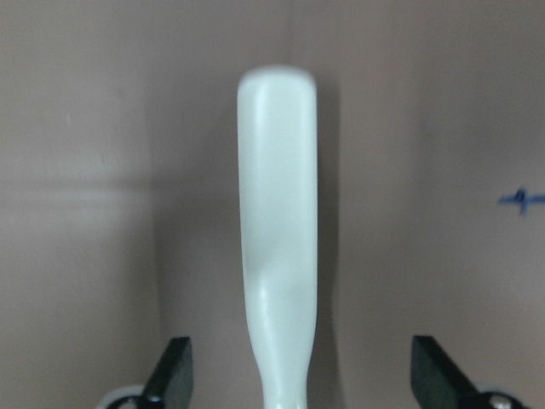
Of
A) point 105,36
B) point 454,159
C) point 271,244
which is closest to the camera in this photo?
point 271,244

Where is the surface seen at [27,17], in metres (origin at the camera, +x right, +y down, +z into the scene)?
(-0.161, -0.123, 0.255)

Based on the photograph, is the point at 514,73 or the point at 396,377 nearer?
the point at 514,73

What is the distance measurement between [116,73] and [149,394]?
21.9 centimetres

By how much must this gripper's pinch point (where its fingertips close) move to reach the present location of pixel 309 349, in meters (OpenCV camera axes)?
(0.008, 0.028, 0.074)

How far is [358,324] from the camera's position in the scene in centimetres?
29.1

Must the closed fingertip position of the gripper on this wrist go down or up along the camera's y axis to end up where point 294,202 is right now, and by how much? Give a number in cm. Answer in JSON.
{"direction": "up", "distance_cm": 6.0}

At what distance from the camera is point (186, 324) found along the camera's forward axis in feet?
0.93

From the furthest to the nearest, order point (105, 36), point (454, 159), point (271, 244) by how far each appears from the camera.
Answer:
point (454, 159), point (105, 36), point (271, 244)

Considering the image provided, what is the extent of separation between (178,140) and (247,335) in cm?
14.7

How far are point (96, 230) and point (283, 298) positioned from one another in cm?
14.1

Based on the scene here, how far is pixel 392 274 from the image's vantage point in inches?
11.33

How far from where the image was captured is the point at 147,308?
0.28 metres

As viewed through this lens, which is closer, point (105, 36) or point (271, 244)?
point (271, 244)

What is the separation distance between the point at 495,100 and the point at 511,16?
58mm

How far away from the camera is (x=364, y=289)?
0.944 ft

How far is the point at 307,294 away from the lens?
0.23m

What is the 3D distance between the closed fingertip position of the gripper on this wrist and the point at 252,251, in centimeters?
7.6

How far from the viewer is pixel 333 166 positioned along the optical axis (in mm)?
277

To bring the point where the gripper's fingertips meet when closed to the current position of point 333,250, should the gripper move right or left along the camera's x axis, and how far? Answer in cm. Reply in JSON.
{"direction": "right", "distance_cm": 3.0}

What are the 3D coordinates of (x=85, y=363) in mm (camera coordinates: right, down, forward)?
(-137, 114, 285)

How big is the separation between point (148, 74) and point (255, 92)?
3.63 inches

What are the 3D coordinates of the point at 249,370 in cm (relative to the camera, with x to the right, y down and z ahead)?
(-1.8, 12.1, 29.1)

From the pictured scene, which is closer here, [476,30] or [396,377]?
[476,30]

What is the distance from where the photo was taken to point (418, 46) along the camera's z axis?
0.27 metres

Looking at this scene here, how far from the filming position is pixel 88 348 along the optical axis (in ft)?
0.93
